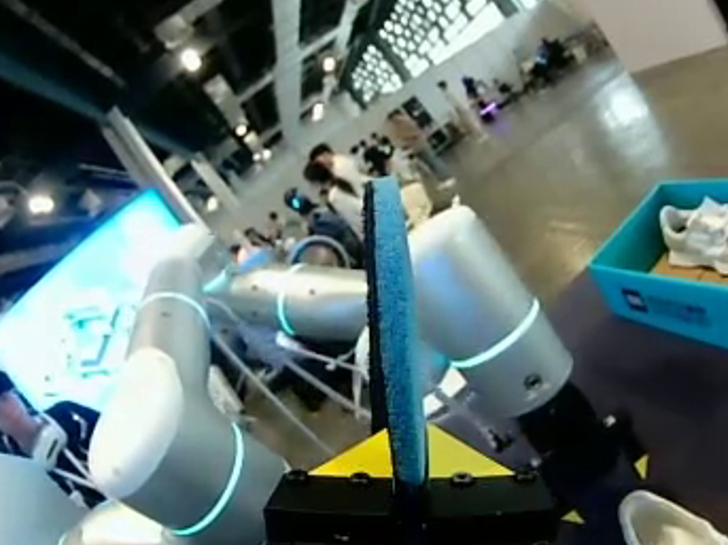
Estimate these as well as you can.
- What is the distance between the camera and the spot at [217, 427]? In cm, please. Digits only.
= 35
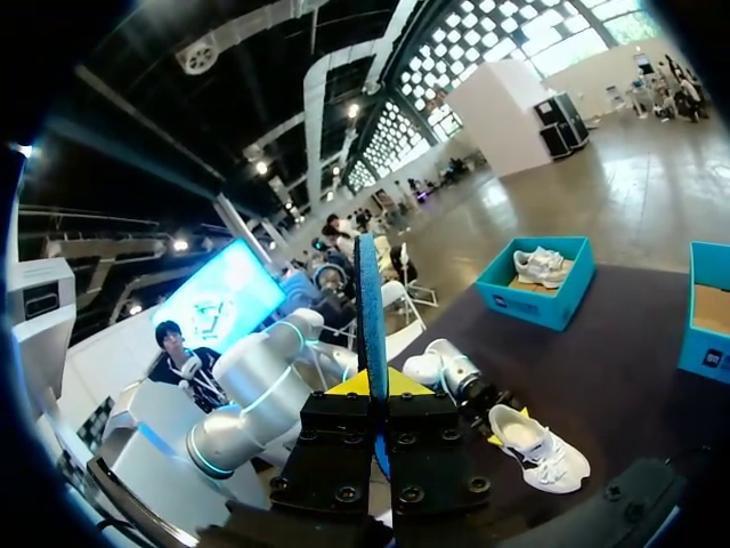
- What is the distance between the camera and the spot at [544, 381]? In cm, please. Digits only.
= 48
